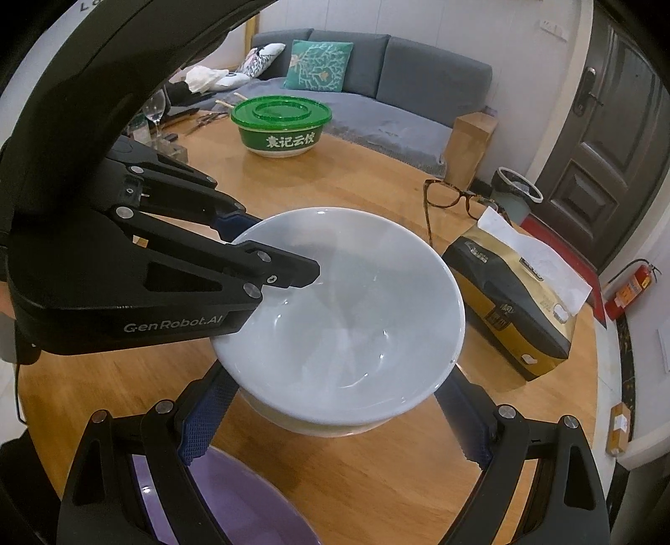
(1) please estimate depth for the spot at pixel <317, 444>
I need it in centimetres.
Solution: 15.7 centimetres
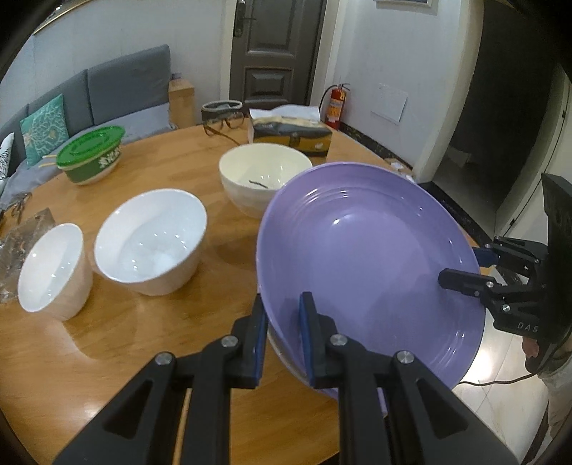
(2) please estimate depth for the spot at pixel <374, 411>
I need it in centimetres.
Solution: 4.2 centimetres
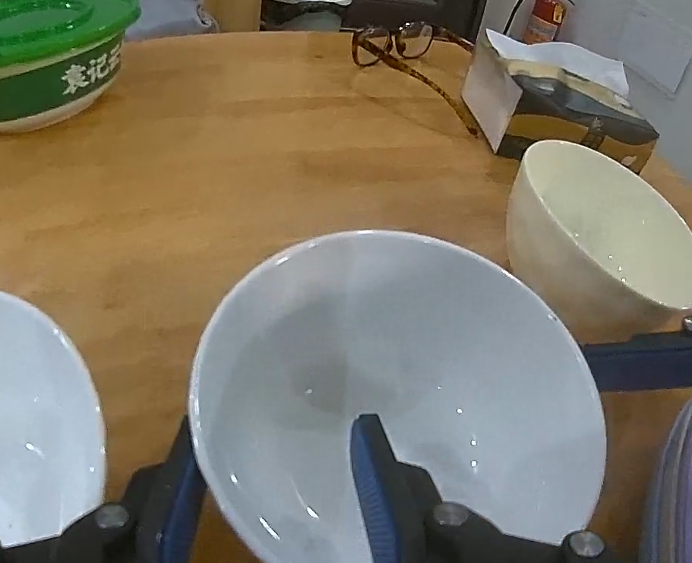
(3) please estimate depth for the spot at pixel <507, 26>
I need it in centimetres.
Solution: 177.9 centimetres
